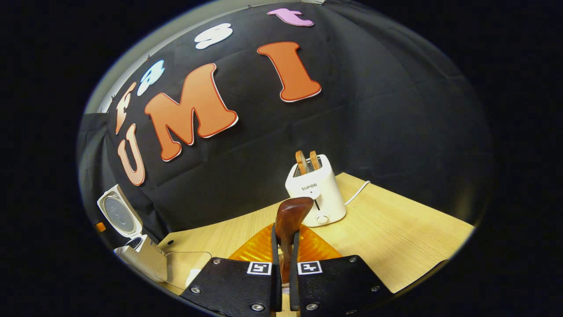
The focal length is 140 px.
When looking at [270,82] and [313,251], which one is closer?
[313,251]

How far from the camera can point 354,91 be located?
17.26 inches

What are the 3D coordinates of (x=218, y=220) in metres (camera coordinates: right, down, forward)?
(-0.302, 0.316, 0.563)

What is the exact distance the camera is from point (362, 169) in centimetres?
53.3

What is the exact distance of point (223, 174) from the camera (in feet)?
1.614

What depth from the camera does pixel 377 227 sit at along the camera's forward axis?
9.67 inches

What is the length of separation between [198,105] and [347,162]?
641 mm

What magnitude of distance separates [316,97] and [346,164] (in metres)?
0.339

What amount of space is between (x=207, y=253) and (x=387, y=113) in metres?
0.878

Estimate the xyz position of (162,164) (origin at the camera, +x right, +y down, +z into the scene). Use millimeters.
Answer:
(-507, 11, 429)

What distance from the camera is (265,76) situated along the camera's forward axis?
40.3cm

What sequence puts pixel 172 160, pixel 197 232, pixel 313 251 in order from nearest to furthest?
pixel 313 251 < pixel 172 160 < pixel 197 232

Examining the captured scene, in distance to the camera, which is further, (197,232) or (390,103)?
(197,232)

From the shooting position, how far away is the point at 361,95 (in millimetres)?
427

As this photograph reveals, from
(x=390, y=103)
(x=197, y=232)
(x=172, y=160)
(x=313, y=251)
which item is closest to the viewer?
(x=313, y=251)

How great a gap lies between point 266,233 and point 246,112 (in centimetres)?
42.5

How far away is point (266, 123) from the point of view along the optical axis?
1.496 feet

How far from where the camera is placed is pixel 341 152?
0.544 metres

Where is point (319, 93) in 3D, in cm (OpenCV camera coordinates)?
(13.5, -27.9, 44.5)

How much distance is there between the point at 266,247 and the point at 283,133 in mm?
428

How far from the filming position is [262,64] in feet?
1.271

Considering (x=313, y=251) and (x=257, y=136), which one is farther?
(x=257, y=136)

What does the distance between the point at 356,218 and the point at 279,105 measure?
45.7 cm
